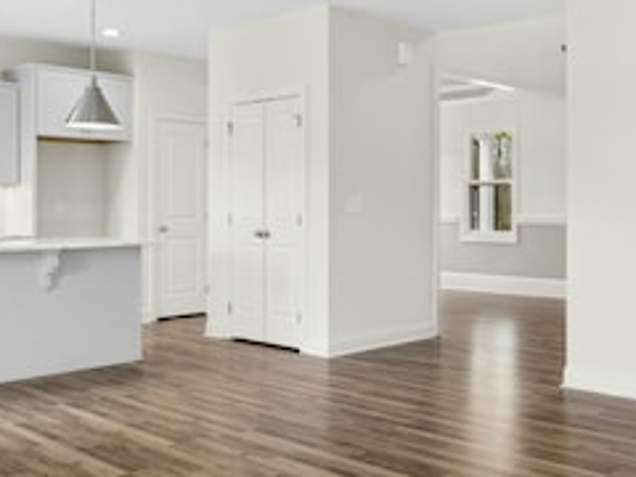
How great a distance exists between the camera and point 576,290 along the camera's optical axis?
518cm

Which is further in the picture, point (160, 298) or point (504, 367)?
point (160, 298)

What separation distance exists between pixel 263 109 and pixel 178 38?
148 cm

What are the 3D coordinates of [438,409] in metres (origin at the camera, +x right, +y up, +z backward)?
(0.73, -1.00, -4.84)

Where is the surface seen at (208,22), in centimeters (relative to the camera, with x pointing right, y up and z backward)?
(-92, 188, -720)

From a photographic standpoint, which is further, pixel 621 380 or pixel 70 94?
pixel 70 94

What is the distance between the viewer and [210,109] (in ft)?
24.6

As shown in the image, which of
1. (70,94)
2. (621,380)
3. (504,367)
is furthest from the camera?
(70,94)

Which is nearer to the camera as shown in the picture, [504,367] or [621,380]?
[621,380]

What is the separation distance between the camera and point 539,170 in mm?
10408

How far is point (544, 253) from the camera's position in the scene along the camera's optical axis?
34.0 feet

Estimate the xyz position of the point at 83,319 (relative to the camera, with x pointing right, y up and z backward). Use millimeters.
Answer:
(-1663, -573, -6216)

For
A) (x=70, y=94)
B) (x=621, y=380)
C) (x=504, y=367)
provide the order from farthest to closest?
(x=70, y=94)
(x=504, y=367)
(x=621, y=380)

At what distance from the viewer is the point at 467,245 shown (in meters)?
11.3

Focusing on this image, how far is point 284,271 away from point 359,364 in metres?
1.11

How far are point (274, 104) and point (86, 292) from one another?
2.12 m

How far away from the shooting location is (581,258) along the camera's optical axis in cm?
513

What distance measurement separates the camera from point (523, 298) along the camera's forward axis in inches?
405

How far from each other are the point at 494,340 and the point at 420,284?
0.81m

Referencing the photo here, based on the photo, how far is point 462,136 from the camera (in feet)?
37.1

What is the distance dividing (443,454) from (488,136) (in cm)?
769

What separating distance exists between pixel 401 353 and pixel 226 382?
5.08 ft

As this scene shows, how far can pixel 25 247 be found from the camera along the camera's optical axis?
5.75 metres
